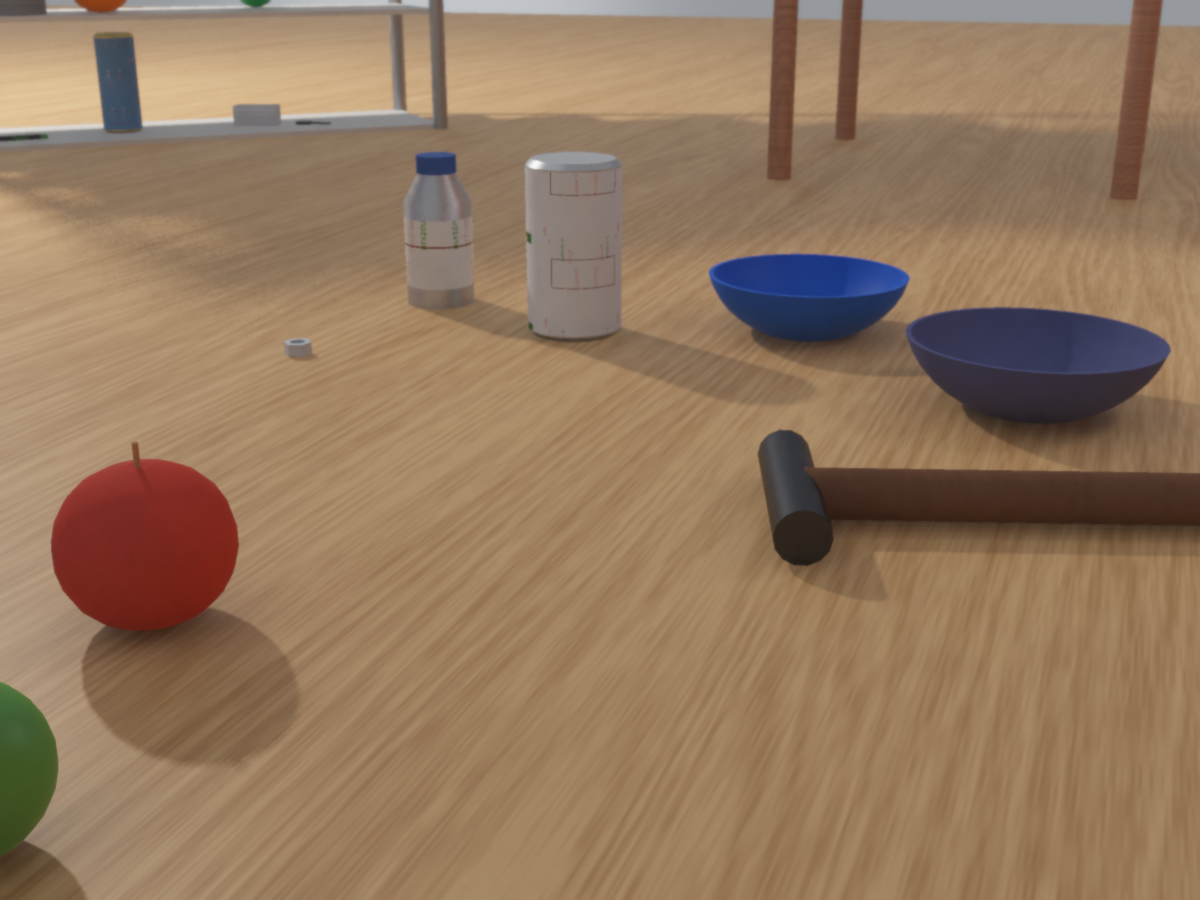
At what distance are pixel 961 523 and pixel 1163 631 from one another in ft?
0.412

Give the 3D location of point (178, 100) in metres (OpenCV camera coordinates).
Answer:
(-0.730, -0.605, 2.482)

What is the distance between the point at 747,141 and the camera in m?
1.976

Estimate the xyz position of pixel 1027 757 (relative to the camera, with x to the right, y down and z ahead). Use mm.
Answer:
(145, 105, 487)

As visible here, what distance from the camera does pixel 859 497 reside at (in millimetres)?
671

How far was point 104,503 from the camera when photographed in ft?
1.791

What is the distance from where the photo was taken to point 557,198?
3.130ft

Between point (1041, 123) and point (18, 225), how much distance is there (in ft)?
4.866

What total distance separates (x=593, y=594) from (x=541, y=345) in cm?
39.8

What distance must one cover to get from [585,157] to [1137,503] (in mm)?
464

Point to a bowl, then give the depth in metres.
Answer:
(1035,351), 0.900 metres

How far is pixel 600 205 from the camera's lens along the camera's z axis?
96.0 cm

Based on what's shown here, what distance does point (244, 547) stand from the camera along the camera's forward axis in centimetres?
65.6

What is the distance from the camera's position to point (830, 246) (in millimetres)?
1300

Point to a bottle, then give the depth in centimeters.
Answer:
[438, 235], 105.9 centimeters

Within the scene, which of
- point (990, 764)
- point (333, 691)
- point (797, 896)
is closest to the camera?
point (797, 896)

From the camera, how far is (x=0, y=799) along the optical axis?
0.408 meters

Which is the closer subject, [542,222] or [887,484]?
[887,484]

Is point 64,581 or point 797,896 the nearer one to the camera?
point 797,896
